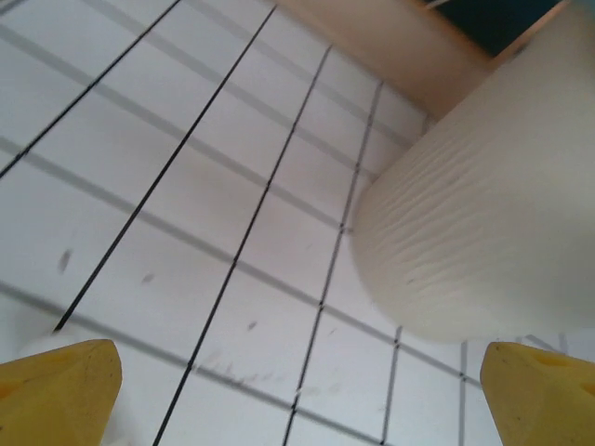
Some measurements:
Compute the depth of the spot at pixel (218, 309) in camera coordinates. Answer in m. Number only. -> 0.326
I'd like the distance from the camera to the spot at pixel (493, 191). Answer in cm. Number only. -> 26.3
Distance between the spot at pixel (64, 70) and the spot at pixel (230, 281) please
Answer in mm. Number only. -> 258
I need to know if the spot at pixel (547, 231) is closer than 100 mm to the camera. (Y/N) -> N
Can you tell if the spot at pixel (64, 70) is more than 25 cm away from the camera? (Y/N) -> Y
